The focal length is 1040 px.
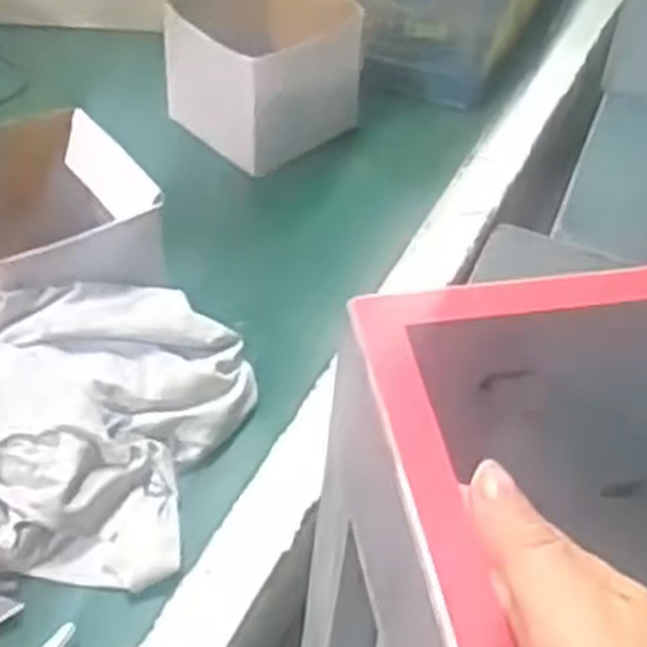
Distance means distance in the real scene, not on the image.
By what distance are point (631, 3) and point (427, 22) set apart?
19.8 centimetres

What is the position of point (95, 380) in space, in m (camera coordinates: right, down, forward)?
(-0.145, 0.036, 0.660)

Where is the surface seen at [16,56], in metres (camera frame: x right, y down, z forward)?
(-0.306, -0.266, 1.029)

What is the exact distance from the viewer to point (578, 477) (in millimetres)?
527

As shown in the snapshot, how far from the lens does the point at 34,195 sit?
2.441 feet

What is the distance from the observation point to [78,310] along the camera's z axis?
68.4 centimetres

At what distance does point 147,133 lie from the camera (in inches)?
37.07

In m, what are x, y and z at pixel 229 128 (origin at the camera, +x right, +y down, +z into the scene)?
(-0.082, -0.170, 0.903)

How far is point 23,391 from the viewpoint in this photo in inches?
25.42

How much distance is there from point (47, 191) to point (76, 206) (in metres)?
0.023

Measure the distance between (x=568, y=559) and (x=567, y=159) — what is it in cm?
80.4

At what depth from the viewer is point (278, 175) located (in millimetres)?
940

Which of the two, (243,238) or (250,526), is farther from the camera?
(243,238)

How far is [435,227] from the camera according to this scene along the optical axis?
870 mm

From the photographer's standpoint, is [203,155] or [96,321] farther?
[203,155]

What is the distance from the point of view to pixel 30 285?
0.671 m

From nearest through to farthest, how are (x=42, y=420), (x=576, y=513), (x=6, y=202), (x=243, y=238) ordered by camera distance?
(x=576, y=513), (x=42, y=420), (x=6, y=202), (x=243, y=238)

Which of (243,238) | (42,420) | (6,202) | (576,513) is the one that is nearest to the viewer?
(576,513)

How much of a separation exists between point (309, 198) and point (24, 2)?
1.160 ft

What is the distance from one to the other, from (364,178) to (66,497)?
44.6 cm

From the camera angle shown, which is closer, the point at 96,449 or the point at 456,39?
the point at 96,449

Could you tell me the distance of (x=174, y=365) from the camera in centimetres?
69.9

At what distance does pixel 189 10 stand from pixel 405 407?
694 mm
